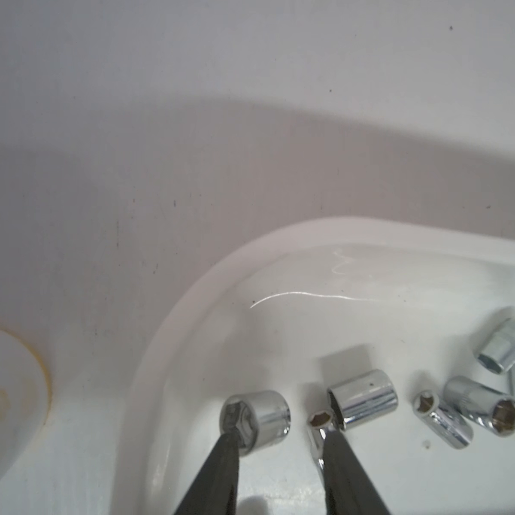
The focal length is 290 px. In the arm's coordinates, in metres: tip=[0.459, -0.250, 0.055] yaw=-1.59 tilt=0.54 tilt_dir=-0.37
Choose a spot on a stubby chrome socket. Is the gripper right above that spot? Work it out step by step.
Stubby chrome socket: pixel (256, 421)
Where the gripper would land: (252, 413)
Error right in the picture ≈ 0.001 m
Error up in the picture ≈ -0.002 m
Picture right, in the arm's axes = (cos(yaw), sin(yaw)) = (cos(-1.59), sin(-1.59)) = (-0.019, -1.000)
Picture up, in the arm's axes = (-sin(yaw), cos(yaw)) = (1.000, -0.019)
Move = error right × picture right + error up × picture up = 0.001 × (-0.019, -1.000) + (-0.002) × (1.000, -0.019) = (-0.002, -0.001) m
New position = tip + move = (0.459, -0.250) + (-0.002, -0.001) = (0.457, -0.251) m
Distance to move = √((-0.002)² + (-0.001)²) = 0.002 m
Lined up (within 0.02 m)? 0.002 < 0.02, so yes
